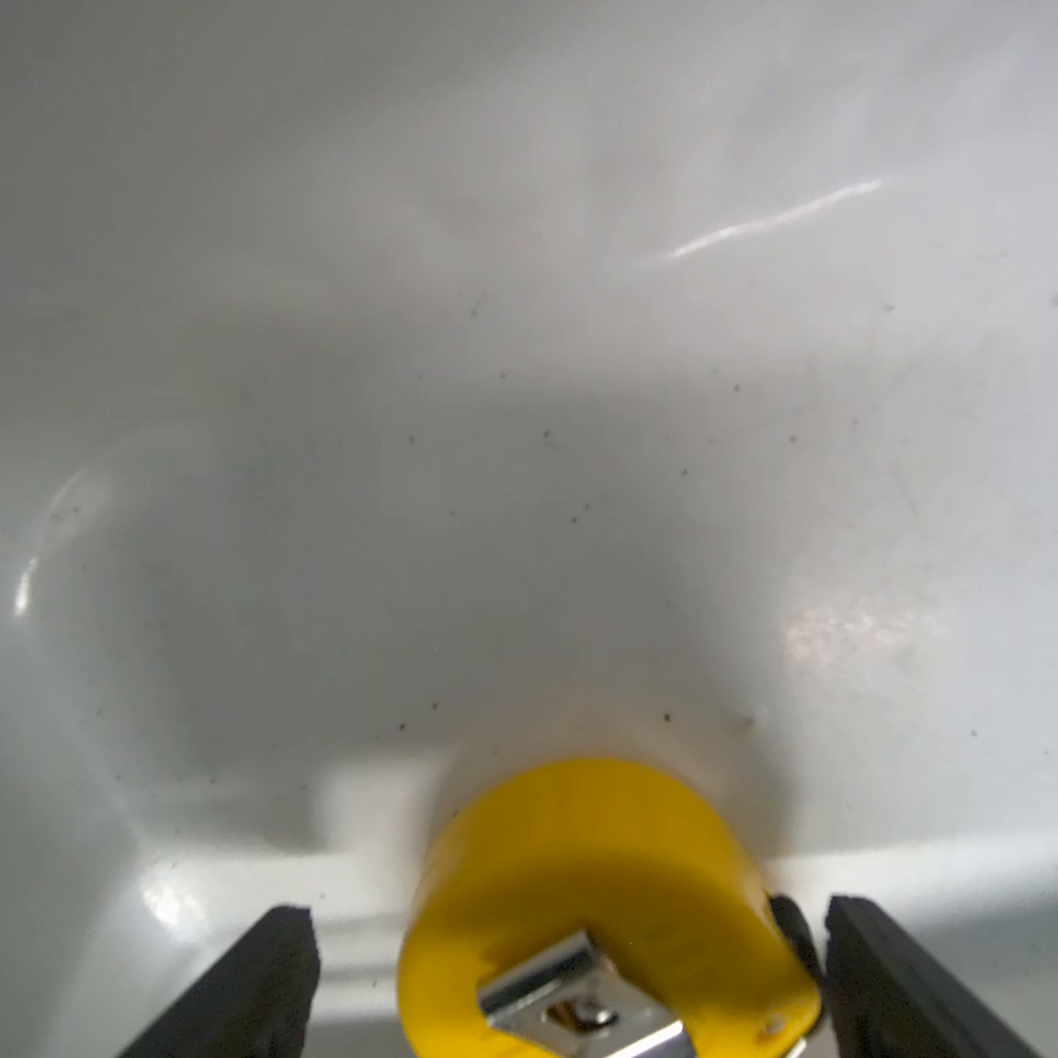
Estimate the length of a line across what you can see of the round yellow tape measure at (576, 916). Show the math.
Physical size ≈ 5.0 cm
Edge pixels: (415, 916), (771, 916)
Apparent size = 771 - 415 = 356 px
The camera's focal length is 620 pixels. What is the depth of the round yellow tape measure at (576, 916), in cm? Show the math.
Distance from the camera = focal length * physical size / apparent size = 620 * 5.0 / 356 = 8.7 cm
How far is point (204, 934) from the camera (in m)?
0.114
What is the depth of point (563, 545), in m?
0.087
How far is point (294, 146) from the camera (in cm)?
7.1
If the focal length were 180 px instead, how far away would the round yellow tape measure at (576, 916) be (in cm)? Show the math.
Distance from the camera = focal length * physical size / apparent size = 180 * 5.0 / 356 = 2.5 cm
